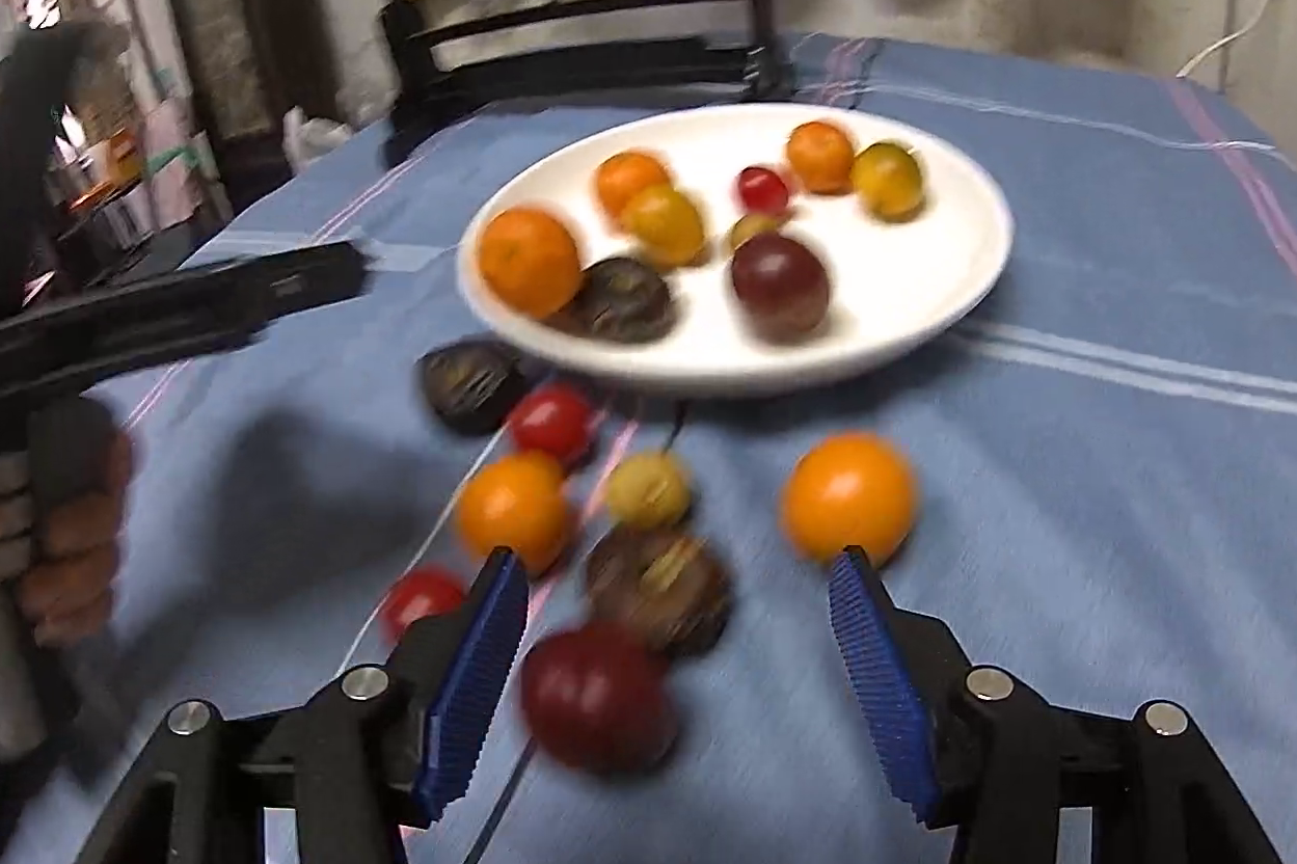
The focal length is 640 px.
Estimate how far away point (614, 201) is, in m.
0.310
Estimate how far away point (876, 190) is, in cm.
29.7
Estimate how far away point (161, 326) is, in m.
0.119
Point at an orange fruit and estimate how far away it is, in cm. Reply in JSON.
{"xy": [853, 488], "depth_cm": 16.5}
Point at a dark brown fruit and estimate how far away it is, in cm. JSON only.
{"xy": [783, 287], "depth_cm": 23.3}
